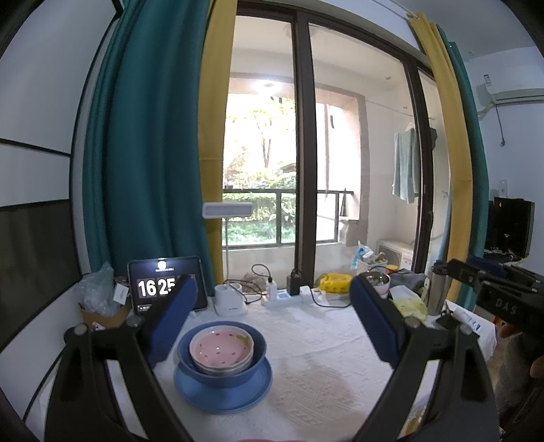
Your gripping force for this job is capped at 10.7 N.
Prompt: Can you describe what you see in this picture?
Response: Two dark gripper fingers reach over a white table by a tall curtained window, with a pink bowl nested in a blue bowl on a blue plate, a digital clock, cables and assorted items near the back.

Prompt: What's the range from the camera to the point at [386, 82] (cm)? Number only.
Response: 113.6

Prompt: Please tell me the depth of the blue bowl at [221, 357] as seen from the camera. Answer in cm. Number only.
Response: 35.6

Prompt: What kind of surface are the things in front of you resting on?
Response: A white tabletop

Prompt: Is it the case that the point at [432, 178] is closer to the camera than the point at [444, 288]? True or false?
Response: False.

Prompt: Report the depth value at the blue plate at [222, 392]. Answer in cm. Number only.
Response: 30.3

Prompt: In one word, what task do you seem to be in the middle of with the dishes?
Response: Stacking

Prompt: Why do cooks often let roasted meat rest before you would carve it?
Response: So it keeps its juices

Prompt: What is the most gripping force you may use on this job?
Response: 10.7 N

